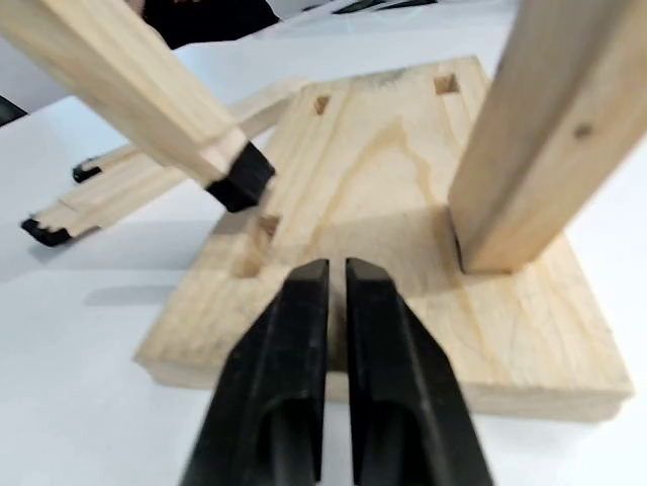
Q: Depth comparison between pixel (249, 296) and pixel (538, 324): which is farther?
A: pixel (249, 296)
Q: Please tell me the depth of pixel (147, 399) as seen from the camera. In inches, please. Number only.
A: 4.3
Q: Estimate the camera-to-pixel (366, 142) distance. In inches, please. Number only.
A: 6.6
